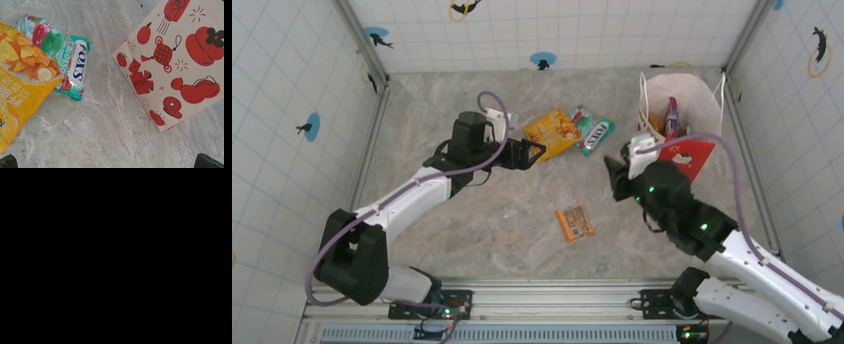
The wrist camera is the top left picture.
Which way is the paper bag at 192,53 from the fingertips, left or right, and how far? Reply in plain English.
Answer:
The sideways correction needed to align the end effector with the paper bag at 192,53 is 0.137 meters to the right.
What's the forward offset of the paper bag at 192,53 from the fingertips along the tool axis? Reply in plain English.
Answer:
Counting only the direction the gripper points, the paper bag at 192,53 is ahead of the jaw tips by 0.228 meters.
